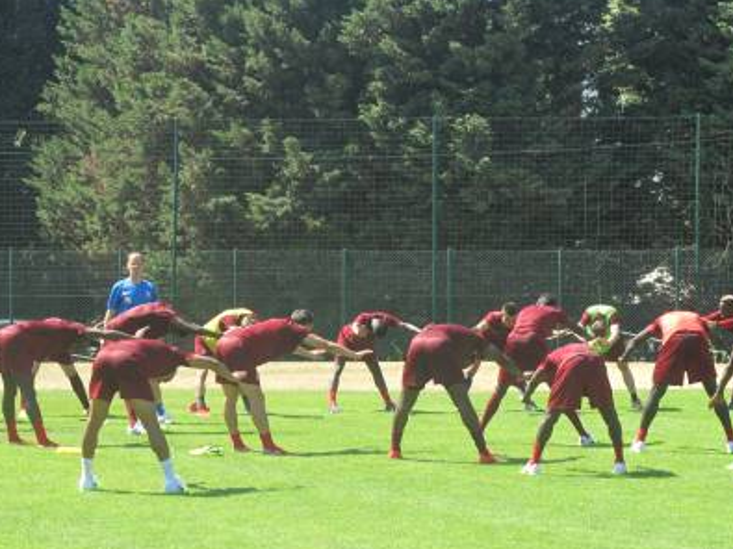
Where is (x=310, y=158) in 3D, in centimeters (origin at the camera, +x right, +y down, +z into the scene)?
(-140, -292, 4612)

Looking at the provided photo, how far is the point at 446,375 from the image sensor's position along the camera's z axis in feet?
65.5

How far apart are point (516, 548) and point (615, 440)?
485cm

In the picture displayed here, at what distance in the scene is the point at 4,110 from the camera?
58141 millimetres

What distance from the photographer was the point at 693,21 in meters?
48.7

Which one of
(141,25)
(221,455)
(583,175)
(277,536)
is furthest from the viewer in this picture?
(141,25)

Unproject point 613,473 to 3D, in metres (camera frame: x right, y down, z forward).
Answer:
(2.57, 2.08, 18.84)

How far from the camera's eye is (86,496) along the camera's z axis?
669 inches

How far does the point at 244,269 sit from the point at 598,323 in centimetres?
1909

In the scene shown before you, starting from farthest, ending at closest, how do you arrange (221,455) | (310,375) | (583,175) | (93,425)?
(583,175) → (310,375) → (221,455) → (93,425)

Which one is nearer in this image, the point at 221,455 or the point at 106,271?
the point at 221,455

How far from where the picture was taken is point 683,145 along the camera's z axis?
44.8m

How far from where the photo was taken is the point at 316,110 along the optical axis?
161 ft

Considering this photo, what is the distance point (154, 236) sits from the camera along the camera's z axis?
46.8 m

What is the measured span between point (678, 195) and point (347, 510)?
2974cm

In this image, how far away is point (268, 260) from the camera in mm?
41928

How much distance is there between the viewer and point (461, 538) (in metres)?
14.3

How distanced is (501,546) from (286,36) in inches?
1444

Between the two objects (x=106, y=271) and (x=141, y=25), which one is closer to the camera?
(x=106, y=271)

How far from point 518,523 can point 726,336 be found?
24.1 meters

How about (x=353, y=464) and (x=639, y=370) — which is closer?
(x=353, y=464)

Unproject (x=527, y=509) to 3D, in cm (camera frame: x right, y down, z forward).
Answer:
(143, 208, 1605)

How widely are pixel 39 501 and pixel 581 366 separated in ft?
18.5
